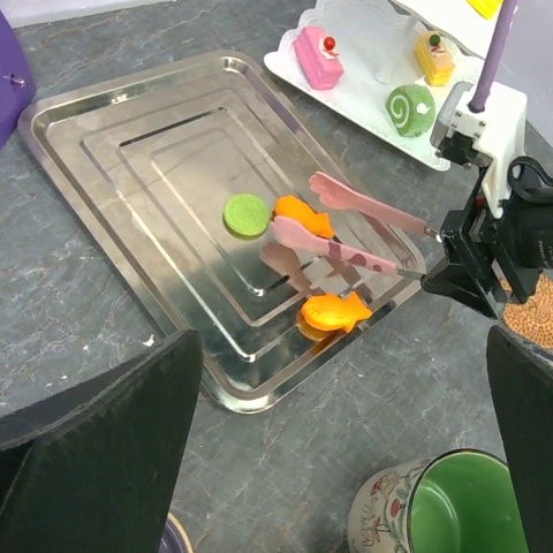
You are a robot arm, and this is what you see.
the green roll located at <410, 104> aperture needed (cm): 5.3
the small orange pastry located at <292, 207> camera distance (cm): 47.2
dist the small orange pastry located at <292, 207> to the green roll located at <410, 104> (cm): 21.4
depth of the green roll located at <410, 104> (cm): 57.9
